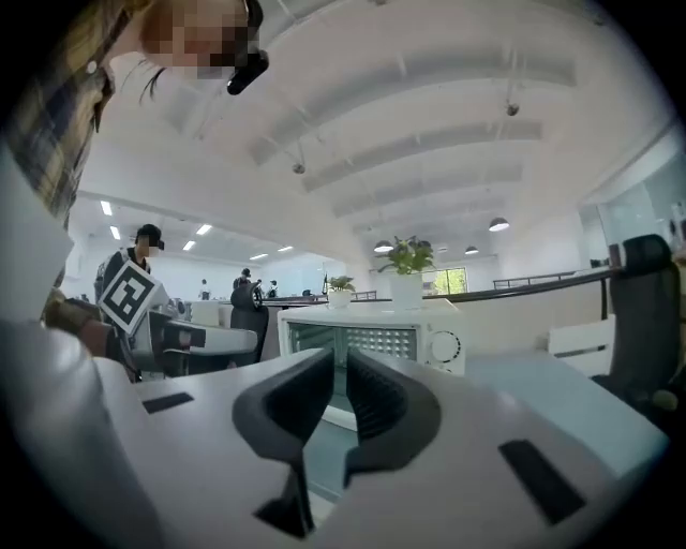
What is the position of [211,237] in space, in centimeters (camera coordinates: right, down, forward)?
(-377.4, -100.1, 376.4)

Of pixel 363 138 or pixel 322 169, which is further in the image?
pixel 322 169

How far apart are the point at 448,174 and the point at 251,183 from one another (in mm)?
4070

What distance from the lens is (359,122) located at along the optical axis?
2.00 m

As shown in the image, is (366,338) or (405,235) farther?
(405,235)

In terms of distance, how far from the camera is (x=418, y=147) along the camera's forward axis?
8.120 feet

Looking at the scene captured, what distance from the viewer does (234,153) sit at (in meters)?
2.16

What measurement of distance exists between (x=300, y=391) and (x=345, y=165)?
3748mm

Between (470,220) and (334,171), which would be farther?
(470,220)

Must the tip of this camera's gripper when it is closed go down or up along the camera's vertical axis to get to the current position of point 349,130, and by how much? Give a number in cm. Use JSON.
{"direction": "up", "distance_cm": 238.2}

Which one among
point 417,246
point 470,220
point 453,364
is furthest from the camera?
point 470,220

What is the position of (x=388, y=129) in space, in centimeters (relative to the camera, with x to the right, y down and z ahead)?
(73.2, -242.3, 214.7)

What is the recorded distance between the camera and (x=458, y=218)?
3.92m

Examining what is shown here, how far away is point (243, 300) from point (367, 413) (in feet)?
3.35

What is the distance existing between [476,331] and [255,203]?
3.42m

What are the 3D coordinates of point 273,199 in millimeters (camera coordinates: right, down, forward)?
(-1471, -1507, 3019)

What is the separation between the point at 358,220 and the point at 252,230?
3.10m

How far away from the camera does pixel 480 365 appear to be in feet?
1.44

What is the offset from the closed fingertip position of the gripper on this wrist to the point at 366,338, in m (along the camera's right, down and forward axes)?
(0.081, 0.179, 0.440)

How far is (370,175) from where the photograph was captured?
3.25 m

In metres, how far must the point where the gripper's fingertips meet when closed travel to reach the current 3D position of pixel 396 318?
0.19

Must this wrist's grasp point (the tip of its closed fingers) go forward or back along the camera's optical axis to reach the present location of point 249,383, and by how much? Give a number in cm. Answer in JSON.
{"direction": "back", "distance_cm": 5.0}

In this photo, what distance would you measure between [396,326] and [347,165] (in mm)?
3615

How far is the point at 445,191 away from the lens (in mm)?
3295

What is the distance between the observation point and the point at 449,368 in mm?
212

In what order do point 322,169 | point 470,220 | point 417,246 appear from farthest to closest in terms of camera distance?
point 470,220 > point 322,169 > point 417,246

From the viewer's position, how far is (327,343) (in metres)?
0.53
